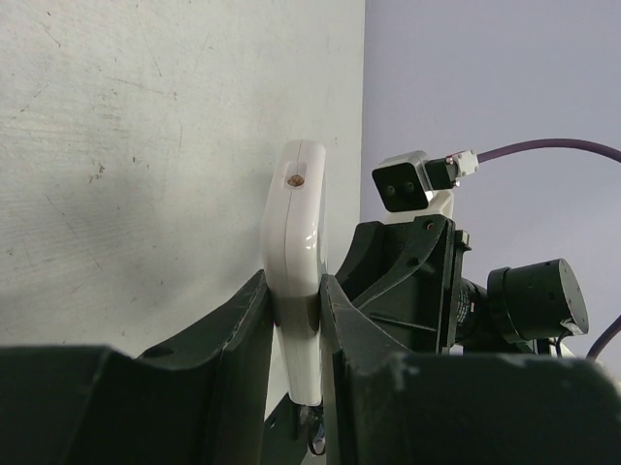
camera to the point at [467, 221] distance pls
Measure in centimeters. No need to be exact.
About 75 cm
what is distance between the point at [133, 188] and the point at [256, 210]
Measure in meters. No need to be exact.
About 0.15 m
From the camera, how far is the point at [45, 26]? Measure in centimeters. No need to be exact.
About 16 cm
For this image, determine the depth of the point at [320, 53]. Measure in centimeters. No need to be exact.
About 50 cm
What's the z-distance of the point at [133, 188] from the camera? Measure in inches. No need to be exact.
About 9 in
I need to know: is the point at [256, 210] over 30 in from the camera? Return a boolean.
False
